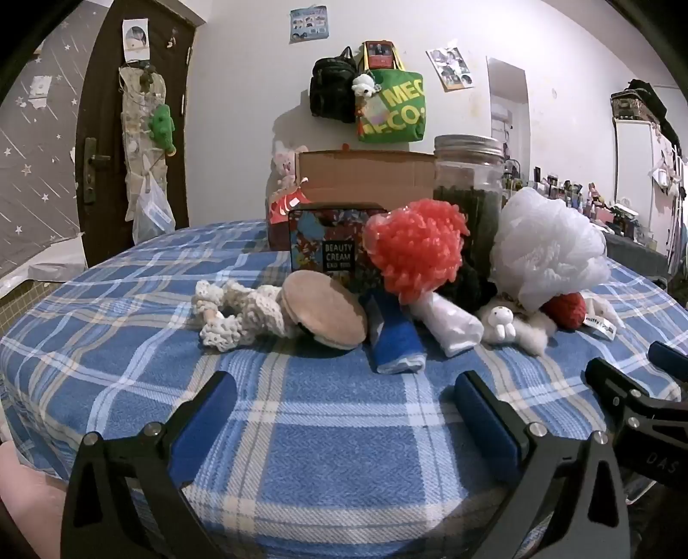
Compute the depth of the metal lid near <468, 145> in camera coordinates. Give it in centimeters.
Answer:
about 14.7 centimeters
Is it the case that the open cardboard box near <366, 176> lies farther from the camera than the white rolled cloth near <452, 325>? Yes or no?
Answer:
yes
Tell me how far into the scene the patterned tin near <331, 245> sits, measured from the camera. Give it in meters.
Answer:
about 0.181 meters
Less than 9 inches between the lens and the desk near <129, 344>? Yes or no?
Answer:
yes
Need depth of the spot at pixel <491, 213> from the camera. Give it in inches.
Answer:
about 6.6 inches
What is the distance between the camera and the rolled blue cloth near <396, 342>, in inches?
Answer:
about 5.0 inches
